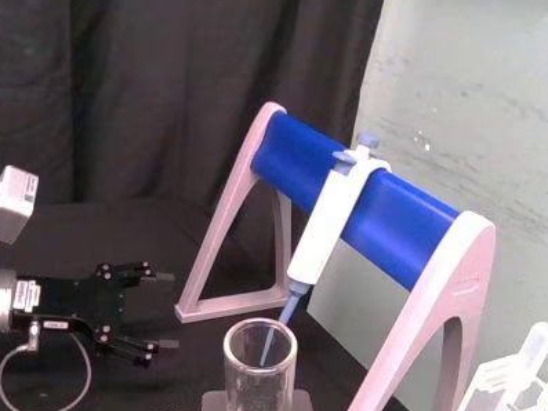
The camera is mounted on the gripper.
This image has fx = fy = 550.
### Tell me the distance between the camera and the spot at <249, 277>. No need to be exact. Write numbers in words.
seventy-nine centimetres

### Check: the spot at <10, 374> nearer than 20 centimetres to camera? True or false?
false

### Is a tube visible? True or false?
true

